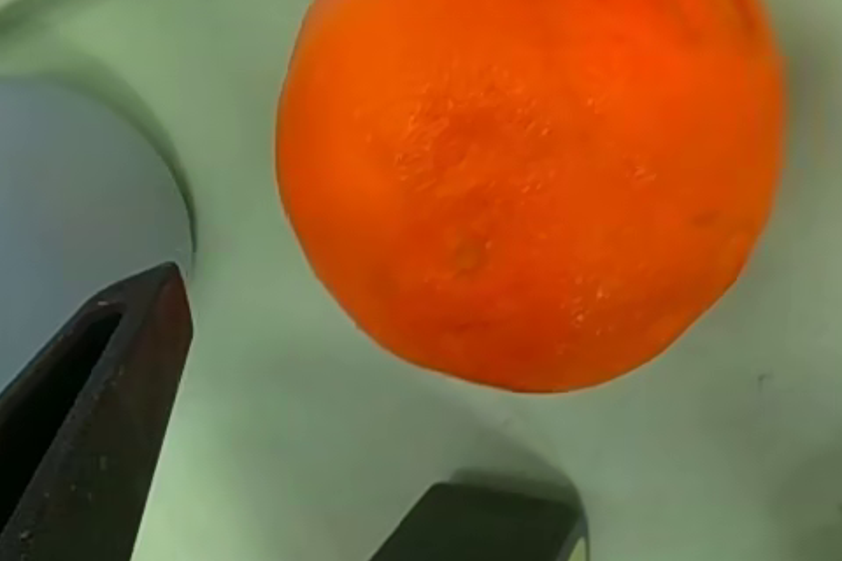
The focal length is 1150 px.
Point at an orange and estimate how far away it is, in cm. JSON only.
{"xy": [532, 102], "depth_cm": 14.2}
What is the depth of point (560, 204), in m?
0.145
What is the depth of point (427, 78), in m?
0.144
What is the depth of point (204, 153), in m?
0.244
